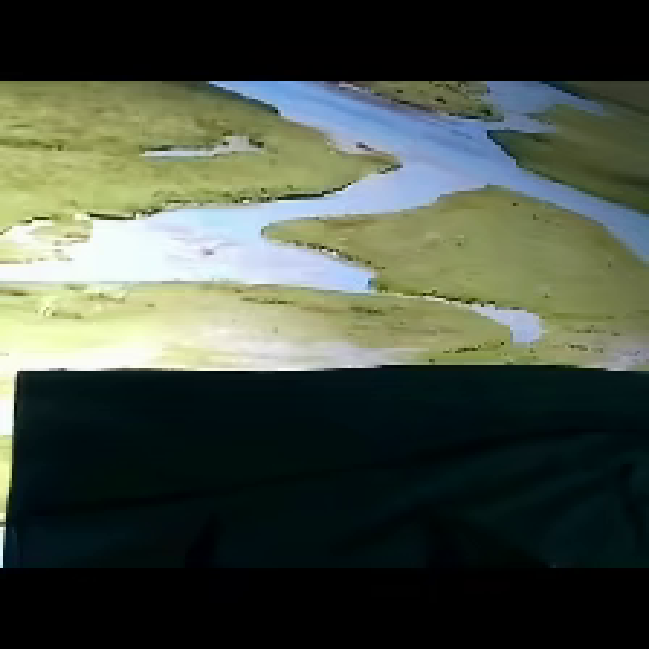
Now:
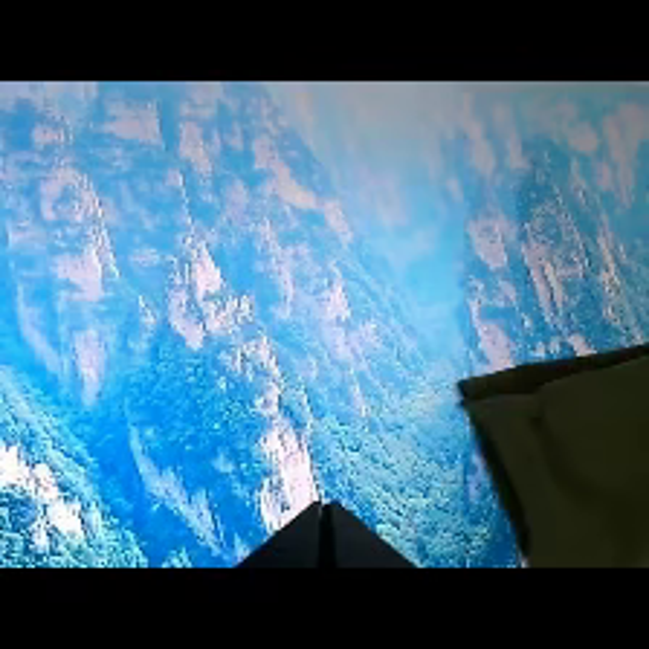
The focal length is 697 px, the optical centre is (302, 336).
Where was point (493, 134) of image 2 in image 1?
out of view
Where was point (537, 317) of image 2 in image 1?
out of view
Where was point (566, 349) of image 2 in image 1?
out of view
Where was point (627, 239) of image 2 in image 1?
out of view
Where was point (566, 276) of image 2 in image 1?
out of view
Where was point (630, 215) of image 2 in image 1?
out of view
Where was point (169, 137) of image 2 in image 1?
out of view
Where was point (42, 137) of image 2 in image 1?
out of view
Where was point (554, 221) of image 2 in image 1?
out of view
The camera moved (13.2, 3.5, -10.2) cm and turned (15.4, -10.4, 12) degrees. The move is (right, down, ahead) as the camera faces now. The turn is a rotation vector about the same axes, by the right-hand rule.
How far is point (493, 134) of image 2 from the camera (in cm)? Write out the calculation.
Same point in image 1: out of view, so can't triangulate
Estimated depth ≈ 49.6 cm
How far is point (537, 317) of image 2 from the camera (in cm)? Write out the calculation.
Same point in image 1: out of view, so can't triangulate
Estimated depth ≈ 45.8 cm
